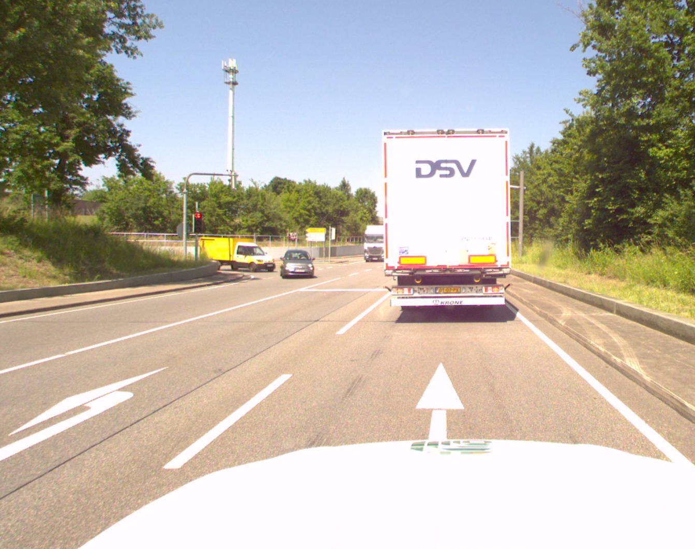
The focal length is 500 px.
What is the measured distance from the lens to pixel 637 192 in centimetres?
1565

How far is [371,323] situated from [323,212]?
212 feet

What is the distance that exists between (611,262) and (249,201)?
178 ft

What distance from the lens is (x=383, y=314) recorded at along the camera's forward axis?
12.0 meters

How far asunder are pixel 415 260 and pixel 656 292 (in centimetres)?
587

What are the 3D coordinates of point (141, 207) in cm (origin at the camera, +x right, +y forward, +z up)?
(-2098, 5829, 717)

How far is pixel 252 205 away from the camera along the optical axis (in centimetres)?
6468

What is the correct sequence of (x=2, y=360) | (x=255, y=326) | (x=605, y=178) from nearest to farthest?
(x=2, y=360) < (x=255, y=326) < (x=605, y=178)

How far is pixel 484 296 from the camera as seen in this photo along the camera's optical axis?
12.1 metres

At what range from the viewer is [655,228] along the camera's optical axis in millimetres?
13783

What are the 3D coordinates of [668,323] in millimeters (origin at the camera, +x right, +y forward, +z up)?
(5181, 7290, -800)

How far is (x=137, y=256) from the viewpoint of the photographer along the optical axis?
2562 centimetres

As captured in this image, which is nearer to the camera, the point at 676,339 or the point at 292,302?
the point at 676,339

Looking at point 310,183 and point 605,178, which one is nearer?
point 605,178

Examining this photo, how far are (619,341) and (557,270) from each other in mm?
15940

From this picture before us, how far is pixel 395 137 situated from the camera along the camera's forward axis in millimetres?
10021

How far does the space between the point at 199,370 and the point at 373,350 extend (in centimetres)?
241

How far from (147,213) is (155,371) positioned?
56.5 meters

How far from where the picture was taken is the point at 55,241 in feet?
72.5

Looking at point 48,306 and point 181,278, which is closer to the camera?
point 48,306

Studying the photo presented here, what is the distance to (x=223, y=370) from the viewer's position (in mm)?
6945

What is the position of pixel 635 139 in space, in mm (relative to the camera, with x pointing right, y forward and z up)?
(9941, 15538, 4591)

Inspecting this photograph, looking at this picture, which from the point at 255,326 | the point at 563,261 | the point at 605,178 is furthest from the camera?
the point at 563,261
